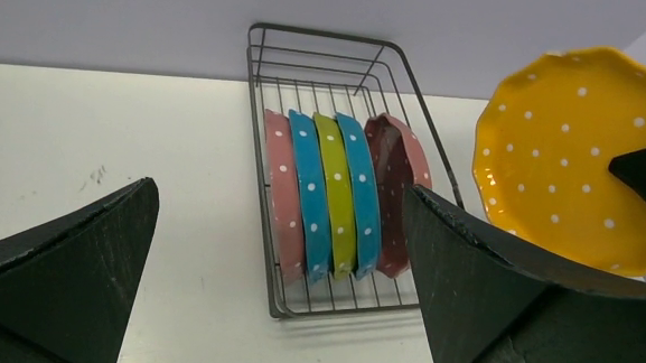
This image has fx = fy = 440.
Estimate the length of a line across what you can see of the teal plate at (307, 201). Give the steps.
Actual size ≈ 17.3 cm
Opposite edges: (302, 113), (321, 278)
Apparent size = √((321 − 302)² + (278 − 113)²) = 166 px
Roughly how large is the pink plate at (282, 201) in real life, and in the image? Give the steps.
Actual size ≈ 17.2 cm
Opposite edges: (273, 113), (294, 281)
Apparent size = √((294 − 273)² + (281 − 113)²) = 169 px
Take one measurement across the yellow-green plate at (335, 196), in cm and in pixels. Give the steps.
Actual size ≈ 16.9 cm
Opposite edges: (328, 117), (347, 275)
Apparent size = √((347 − 328)² + (275 − 117)²) = 159 px
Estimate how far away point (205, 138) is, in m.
0.626
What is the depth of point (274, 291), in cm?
52.4
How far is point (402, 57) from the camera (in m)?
0.687
